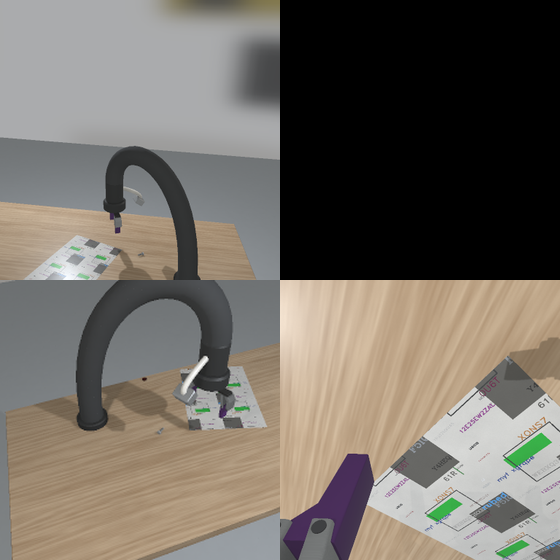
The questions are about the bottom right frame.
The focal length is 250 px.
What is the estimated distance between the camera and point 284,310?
0.176 meters

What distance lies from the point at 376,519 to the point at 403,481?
73 millimetres

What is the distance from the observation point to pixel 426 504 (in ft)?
0.887

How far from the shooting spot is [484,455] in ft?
0.737

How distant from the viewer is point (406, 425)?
21.6cm

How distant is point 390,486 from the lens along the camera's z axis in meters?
0.259

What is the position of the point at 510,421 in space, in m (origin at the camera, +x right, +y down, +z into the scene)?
(0.075, 0.001, 0.201)

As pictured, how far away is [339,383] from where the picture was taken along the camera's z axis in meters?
0.201

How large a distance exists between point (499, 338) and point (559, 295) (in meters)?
0.044

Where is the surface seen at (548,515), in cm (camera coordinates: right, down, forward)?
(14.1, 10.6, 26.2)

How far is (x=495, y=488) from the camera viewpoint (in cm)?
24.7

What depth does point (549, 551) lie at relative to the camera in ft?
0.982

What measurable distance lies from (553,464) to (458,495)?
98 millimetres

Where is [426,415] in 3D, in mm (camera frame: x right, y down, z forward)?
(6, -3, 208)

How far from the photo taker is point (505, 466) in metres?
0.229

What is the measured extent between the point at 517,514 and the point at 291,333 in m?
0.266

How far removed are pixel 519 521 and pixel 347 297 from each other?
0.270 m
